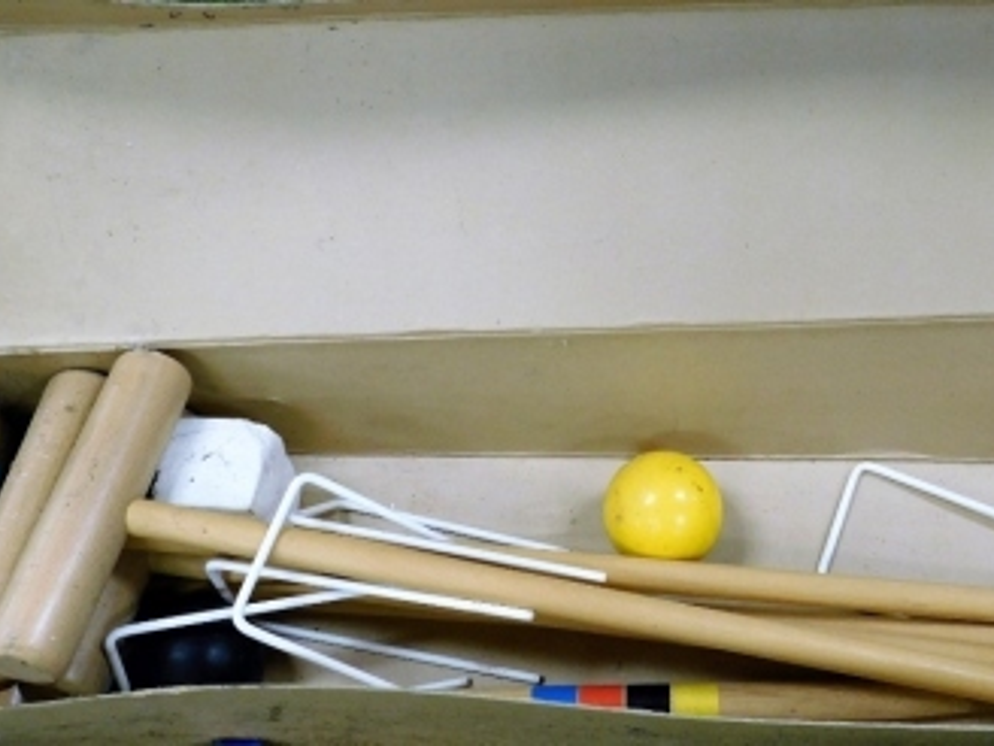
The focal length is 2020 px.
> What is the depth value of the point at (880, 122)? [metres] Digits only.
1.22
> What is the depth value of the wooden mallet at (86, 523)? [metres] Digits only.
1.19
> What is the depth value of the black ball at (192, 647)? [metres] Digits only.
1.24
